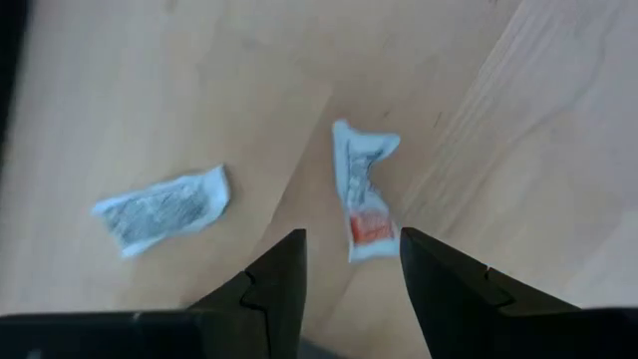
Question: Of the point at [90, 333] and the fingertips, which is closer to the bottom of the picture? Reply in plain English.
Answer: The point at [90, 333] is closer to the bottom edge than the fingertips.

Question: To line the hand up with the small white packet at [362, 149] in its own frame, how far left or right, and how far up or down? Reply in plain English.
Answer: It's 0.005 m right and 0.025 m up.

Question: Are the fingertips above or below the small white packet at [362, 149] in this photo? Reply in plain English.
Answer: The fingertips appear below the small white packet at [362, 149] in the photo.

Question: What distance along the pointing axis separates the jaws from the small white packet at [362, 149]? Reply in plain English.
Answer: Roughly 0.024 m ahead of the tips.

